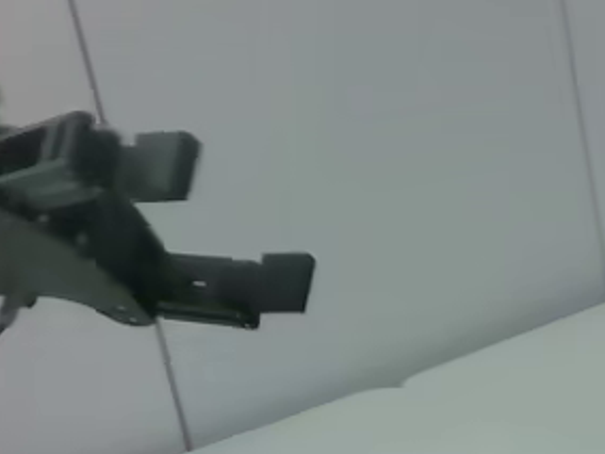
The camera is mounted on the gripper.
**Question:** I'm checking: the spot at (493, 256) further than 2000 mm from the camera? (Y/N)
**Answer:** N

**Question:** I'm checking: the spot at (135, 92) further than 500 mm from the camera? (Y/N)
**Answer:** Y

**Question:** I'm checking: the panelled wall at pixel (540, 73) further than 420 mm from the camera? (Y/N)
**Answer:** Y

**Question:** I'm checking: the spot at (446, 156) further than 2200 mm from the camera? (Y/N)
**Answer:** N

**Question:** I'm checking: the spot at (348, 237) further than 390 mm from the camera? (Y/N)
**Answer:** Y

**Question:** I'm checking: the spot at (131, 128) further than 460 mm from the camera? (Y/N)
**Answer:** Y

